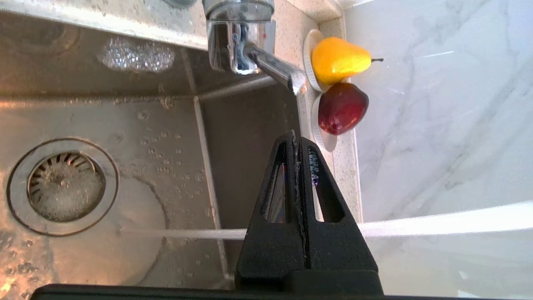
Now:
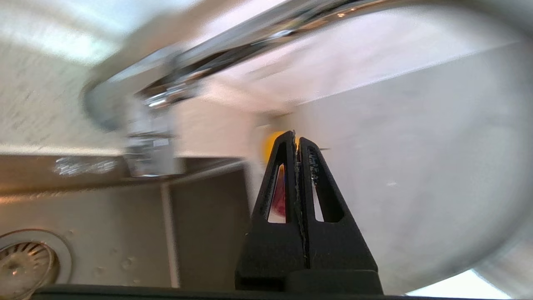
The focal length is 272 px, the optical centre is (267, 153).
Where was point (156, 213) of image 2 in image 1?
[192, 128]
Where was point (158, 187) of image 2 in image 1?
[191, 101]
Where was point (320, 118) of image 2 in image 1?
[380, 23]
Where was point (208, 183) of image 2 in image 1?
[251, 96]
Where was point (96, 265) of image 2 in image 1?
[140, 179]
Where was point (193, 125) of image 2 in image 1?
hidden
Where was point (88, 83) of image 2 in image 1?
out of view
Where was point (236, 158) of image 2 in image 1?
[288, 65]
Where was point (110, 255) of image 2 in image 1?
[151, 170]
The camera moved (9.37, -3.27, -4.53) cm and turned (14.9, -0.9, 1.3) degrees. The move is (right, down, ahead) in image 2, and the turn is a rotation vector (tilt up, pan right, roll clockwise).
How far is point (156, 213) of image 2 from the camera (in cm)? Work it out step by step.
Match in image 1: (192, 128)
Lens distortion: small
Without the rotation = (192, 128) rotated by (-14.9, 0.9, -1.3) degrees = (196, 201)
Disparity in x = 196 - 156 = 40 px
Pixels from centre = 196 - 267 = -71 px
Depth = (focal length * move right - pixels from centre * move ahead) / disparity = (272 * 9.37 - (-71) * (-4.53)) / 40 = (2548.64 - 321.63) / 40 = 2227.01 / 40 = 55.7 cm
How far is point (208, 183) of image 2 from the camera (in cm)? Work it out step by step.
Match in image 1: (251, 96)
Lens distortion: small
Without the rotation = (251, 96) rotated by (-14.9, 0.9, -1.3) degrees = (255, 168)
Disparity in x = 255 - 208 = 47 px
Pixels from centre = 255 - 267 = -12 px
Depth = (focal length * move right - pixels from centre * move ahead) / disparity = (272 * 9.37 - (-12) * (-4.53)) / 47 = (2548.64 - 54.36) / 47 = 2494.28 / 47 = 53.1 cm
